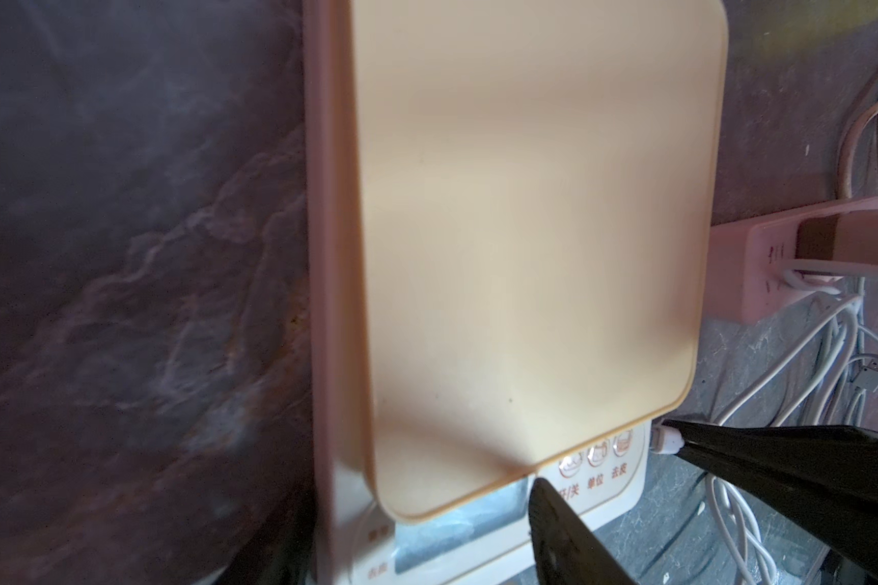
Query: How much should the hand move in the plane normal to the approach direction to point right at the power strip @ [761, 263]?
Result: Move the gripper 16 cm to the right and 3 cm up.
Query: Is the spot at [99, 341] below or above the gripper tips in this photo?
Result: In the photo, the spot at [99, 341] is above the gripper tips.
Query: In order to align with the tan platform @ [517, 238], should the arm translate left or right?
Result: For the tan platform @ [517, 238], it's right.
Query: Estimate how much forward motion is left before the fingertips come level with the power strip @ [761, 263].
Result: That'd be 9 cm.
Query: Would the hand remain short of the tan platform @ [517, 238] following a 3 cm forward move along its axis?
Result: no
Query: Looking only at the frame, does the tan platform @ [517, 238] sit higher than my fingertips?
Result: Yes.
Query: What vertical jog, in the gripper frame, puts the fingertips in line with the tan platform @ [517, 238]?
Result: Move 6 cm up.
